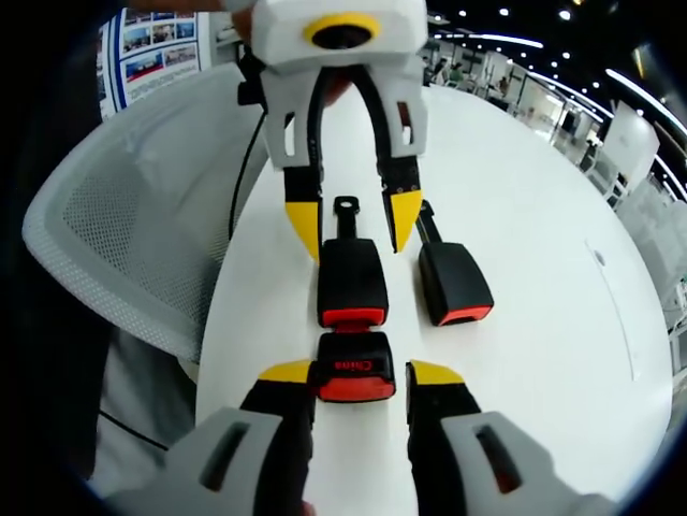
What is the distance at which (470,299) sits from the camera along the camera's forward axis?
15.4 cm

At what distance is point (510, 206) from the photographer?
280mm

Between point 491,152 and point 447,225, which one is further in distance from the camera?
point 491,152

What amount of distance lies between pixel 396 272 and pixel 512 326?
0.418 feet

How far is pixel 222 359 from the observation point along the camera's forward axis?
146mm

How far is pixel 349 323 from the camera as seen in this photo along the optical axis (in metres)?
0.155

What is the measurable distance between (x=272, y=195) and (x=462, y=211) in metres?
0.240

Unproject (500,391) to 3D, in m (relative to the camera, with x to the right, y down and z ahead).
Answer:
(0.124, 0.106, 0.135)

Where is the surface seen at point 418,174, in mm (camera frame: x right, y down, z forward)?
(42, -55, 129)

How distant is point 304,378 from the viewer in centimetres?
8.6

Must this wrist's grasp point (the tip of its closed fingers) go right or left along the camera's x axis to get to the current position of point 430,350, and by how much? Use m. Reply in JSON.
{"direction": "right", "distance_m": 0.058}

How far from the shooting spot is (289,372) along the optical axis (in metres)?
0.090

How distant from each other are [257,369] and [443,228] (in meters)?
0.229

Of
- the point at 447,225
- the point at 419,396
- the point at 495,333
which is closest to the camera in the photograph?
the point at 419,396

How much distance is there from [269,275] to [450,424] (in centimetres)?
17.8

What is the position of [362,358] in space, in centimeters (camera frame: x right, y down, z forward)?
(0.7, 5.7, 12.9)

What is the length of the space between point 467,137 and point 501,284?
0.437m

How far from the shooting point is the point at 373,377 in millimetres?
122

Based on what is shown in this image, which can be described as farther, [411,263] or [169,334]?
[411,263]

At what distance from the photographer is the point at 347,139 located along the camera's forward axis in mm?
366

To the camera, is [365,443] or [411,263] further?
[411,263]

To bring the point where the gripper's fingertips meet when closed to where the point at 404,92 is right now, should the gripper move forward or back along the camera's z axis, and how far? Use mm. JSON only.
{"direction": "back", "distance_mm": 26}

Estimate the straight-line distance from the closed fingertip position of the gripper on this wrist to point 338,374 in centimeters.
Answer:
1.2

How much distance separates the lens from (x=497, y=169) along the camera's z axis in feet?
1.157

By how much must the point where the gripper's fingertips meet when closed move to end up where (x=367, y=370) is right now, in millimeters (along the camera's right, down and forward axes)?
(6, 1, -1)

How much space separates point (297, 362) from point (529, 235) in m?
0.325

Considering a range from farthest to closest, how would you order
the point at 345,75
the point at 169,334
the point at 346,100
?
the point at 346,100
the point at 169,334
the point at 345,75
